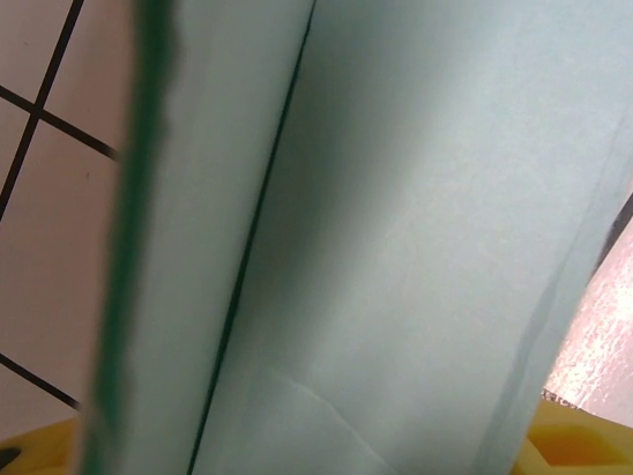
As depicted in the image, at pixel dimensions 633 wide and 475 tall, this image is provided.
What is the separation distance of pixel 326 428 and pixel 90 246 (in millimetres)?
147

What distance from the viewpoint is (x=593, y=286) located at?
14.4cm

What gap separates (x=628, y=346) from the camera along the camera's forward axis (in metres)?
0.144

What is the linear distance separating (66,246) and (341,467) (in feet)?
0.515

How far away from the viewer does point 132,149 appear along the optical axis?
16.9 centimetres

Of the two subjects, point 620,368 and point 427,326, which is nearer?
point 427,326

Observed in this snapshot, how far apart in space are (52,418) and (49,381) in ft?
0.053

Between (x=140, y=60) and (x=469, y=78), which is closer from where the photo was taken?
(x=469, y=78)

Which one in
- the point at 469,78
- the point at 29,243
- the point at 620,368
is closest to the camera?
the point at 469,78

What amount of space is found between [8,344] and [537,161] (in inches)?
8.33

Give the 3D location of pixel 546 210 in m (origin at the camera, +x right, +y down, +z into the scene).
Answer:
(0.028, -0.003, 0.055)

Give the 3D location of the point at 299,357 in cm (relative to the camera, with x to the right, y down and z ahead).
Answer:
(-0.2, 1.6, 6.1)

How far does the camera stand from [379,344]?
60mm

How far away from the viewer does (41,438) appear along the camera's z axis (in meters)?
0.068

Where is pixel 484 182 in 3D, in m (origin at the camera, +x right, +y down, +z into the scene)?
(0.021, -0.007, 0.057)

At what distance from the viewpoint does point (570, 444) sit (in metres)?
0.070

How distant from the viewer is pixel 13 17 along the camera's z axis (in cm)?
17.1

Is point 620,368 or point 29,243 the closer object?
point 620,368

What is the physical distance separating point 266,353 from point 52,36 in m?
0.166

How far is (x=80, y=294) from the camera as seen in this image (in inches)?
7.11

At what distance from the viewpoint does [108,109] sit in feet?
0.553

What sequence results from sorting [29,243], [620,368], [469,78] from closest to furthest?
[469,78] < [620,368] < [29,243]
